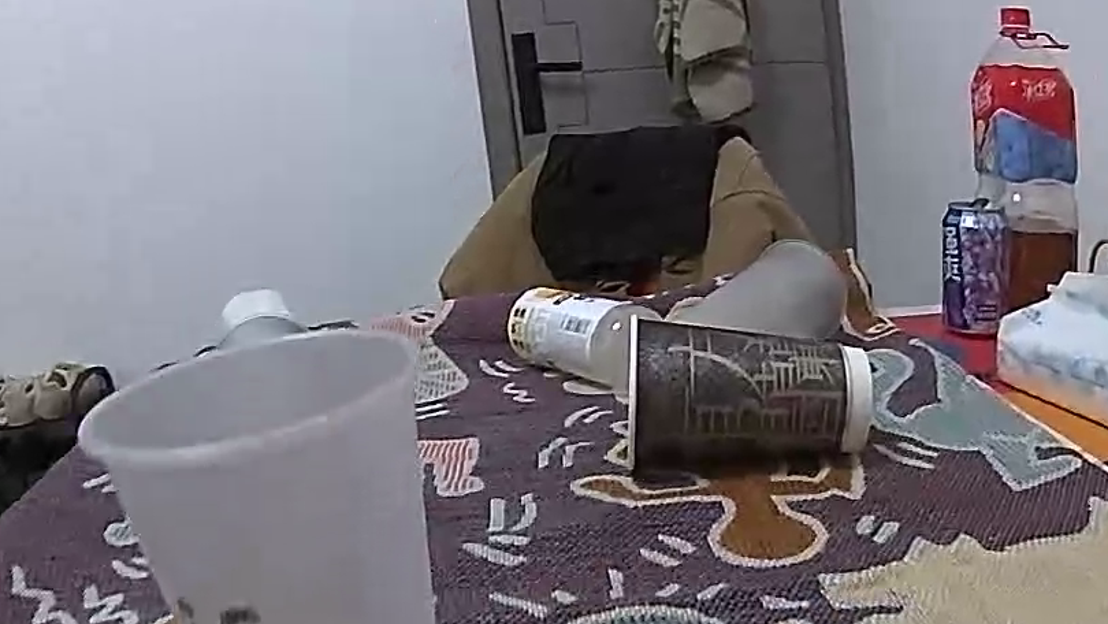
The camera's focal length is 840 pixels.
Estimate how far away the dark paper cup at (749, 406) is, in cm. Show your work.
Actual size ≈ 7.9 cm
Edge pixels: (749, 330), (749, 471)
Apparent size = 471 − 330 = 141 px
Distance from the camera = focal length × actual size / apparent size = 840 × 7.9 / 141 = 47.1 cm
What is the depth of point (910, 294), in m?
1.732
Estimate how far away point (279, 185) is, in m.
1.925
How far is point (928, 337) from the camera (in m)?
0.675
